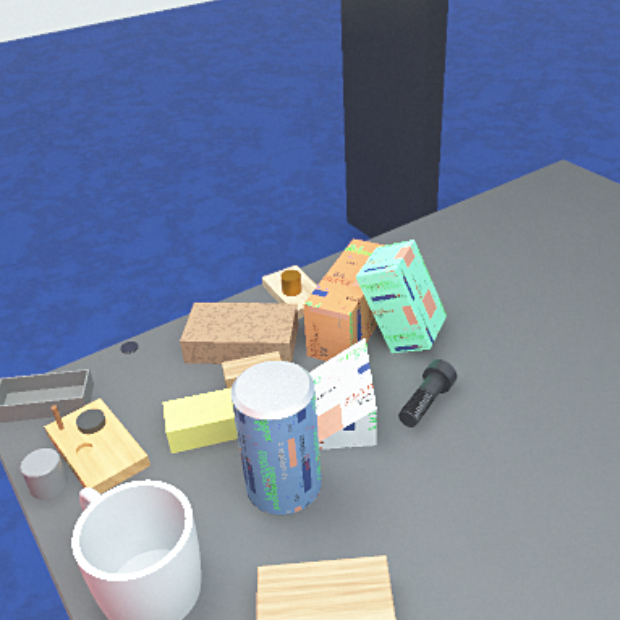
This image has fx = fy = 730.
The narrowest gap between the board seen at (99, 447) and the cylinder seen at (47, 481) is 0.6 centimeters.
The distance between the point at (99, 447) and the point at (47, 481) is 5.5 centimeters.
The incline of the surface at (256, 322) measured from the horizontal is 0 degrees.
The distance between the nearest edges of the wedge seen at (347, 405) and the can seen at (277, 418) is 1.2 centimeters.
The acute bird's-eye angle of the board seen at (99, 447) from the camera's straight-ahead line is 36 degrees.
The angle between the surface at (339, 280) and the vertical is 90 degrees.
